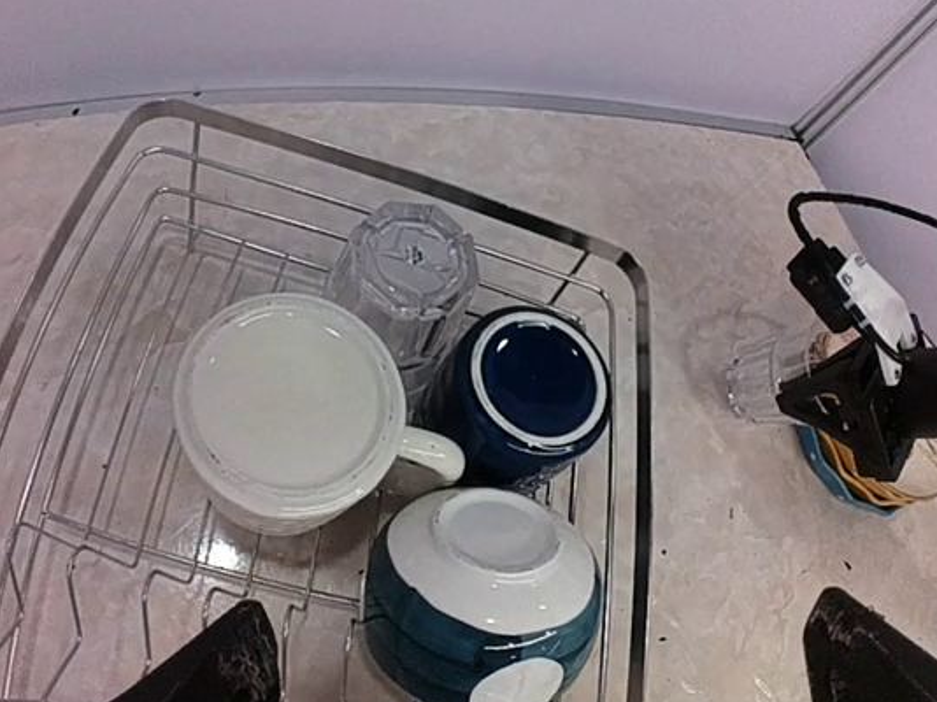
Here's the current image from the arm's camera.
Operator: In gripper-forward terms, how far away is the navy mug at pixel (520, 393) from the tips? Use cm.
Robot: 18.4 cm.
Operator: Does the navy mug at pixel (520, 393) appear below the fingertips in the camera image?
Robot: No.
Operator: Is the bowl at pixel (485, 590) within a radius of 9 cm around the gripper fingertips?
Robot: No.
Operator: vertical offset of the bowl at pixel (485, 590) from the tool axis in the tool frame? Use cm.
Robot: Down by 10.4 cm.
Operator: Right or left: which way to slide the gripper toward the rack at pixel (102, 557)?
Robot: Left.
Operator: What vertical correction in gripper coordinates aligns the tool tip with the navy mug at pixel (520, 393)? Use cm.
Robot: Down by 6.7 cm.
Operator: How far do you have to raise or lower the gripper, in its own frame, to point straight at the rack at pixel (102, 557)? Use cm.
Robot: Down by 13.8 cm.
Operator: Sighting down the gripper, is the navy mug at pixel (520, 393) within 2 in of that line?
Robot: No.
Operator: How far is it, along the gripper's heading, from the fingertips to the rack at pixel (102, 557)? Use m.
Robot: 0.121 m.
